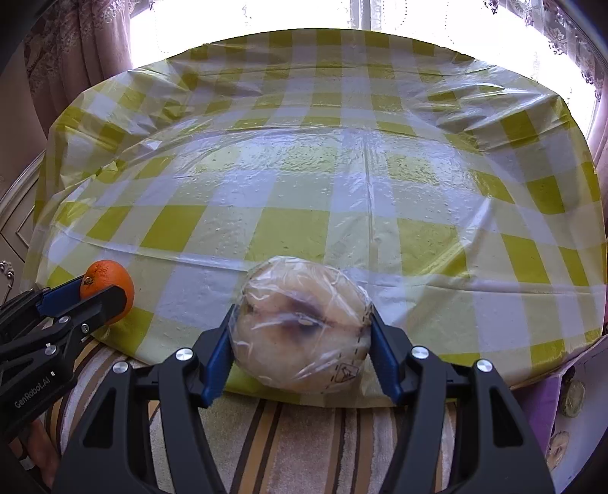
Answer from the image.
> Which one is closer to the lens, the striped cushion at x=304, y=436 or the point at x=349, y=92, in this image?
the striped cushion at x=304, y=436
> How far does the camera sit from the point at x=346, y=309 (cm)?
9.7 centimeters
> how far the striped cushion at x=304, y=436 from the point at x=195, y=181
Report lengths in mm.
255 millimeters
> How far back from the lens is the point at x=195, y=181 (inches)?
9.3 inches
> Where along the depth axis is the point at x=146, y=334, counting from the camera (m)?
0.131 meters
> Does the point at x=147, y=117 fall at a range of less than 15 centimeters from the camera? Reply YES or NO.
NO
